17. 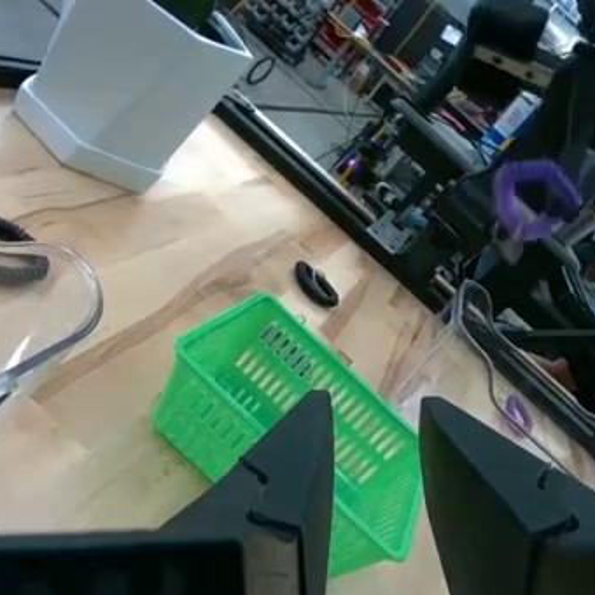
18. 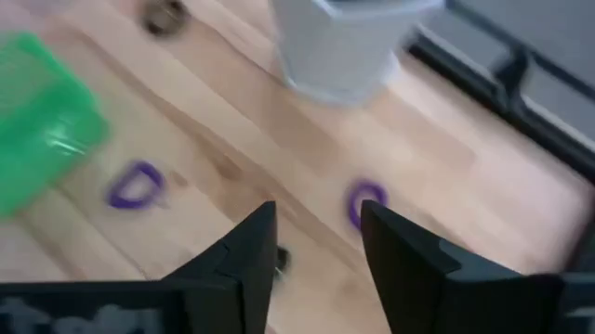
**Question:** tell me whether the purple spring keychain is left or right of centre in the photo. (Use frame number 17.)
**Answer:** right

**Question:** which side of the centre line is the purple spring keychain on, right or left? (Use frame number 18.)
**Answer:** left

